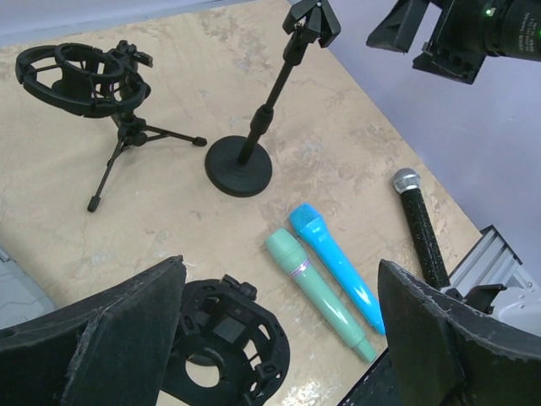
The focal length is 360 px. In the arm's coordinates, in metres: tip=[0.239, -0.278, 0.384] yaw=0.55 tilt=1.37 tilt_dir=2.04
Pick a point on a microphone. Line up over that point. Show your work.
Microphone: pixel (286, 251)
Where the gripper would land: (211, 337)
Error right in the image ≈ 0.116 m
Error up in the image ≈ 0.149 m
Image right, in the arm's axes = (cos(yaw), sin(yaw)) = (cos(0.55), sin(0.55)) = (0.853, 0.523)
Image up, in the arm's axes = (-sin(yaw), cos(yaw)) = (-0.523, 0.853)
Move = error right · image right + error up · image up = 0.116 · (0.853, 0.523) + 0.149 · (-0.523, 0.853) = (0.021, 0.188) m
Target = tip + move = (0.239, -0.278) + (0.021, 0.188) = (0.260, -0.090) m
Distance to move = √(0.021² + 0.188²) = 0.189 m
Lined up before moving (within 0.02 m)? 0.189 ≥ 0.02, so no
